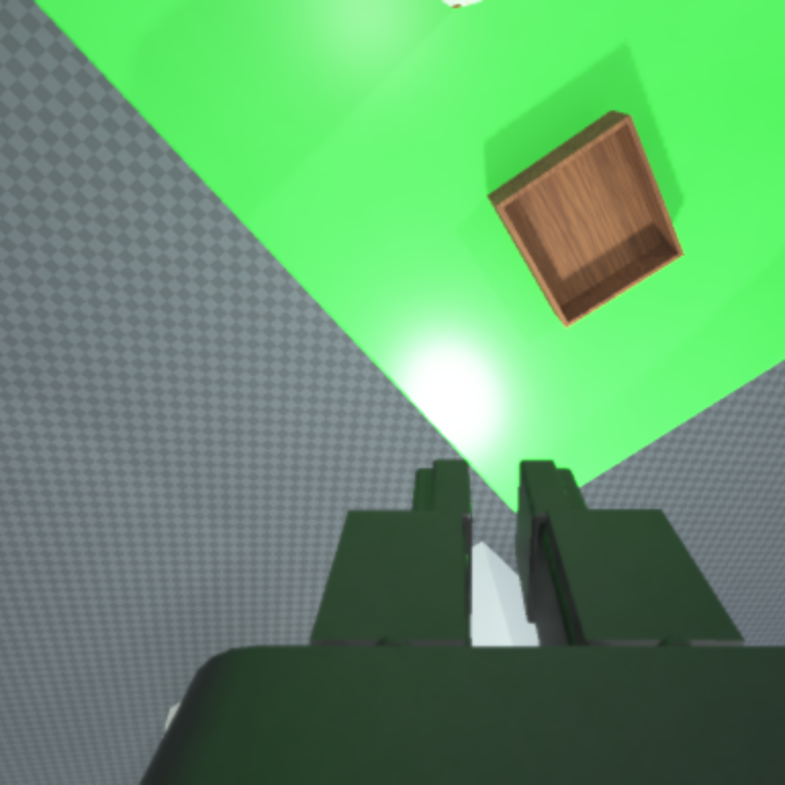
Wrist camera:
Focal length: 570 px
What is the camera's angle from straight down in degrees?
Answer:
31 degrees
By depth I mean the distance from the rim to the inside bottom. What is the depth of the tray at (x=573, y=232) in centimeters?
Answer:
2.5 cm
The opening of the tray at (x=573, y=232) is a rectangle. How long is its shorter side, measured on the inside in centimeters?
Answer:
8.8 cm
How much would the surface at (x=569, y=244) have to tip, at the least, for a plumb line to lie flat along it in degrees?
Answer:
90 degrees
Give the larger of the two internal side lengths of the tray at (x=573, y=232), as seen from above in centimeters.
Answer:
9.8 cm
